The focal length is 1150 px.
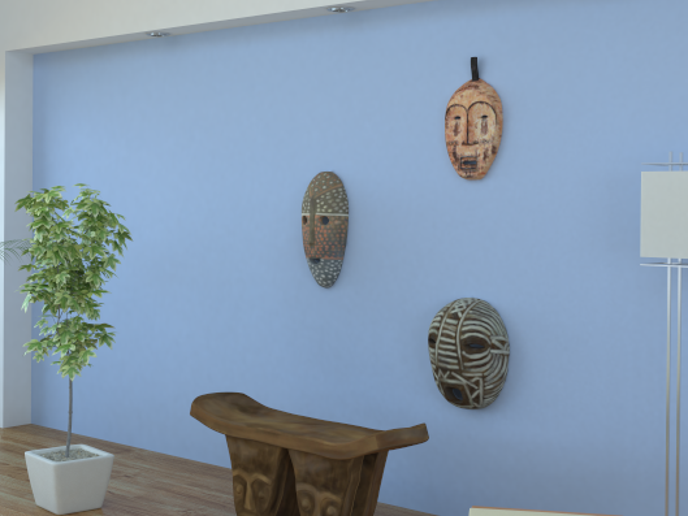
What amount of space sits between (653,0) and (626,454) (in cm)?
170

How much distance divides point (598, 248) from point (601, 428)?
69 cm

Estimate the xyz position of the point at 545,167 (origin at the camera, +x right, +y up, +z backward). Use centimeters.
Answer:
(80, 36, -465)

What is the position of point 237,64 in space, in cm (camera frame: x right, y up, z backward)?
(-53, 96, -566)

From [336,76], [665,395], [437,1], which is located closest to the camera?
[665,395]

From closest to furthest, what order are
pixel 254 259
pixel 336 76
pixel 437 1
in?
pixel 437 1 < pixel 336 76 < pixel 254 259

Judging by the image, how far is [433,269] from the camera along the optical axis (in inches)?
197

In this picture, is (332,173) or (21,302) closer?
(332,173)

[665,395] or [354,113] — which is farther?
[354,113]

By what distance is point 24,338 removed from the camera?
265 inches

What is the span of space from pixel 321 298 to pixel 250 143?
865 millimetres

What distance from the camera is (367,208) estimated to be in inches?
205

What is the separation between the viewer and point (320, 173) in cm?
531

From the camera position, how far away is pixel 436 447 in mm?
5018

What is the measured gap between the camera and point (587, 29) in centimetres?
452

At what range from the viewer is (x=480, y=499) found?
489 centimetres

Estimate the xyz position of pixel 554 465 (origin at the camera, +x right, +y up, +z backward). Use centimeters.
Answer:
(83, -82, -467)

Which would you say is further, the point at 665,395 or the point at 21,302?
the point at 21,302

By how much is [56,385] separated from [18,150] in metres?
1.40

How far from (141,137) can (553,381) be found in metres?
2.66

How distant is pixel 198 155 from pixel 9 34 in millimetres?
1554

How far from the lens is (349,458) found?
432 centimetres

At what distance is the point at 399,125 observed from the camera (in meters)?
5.07
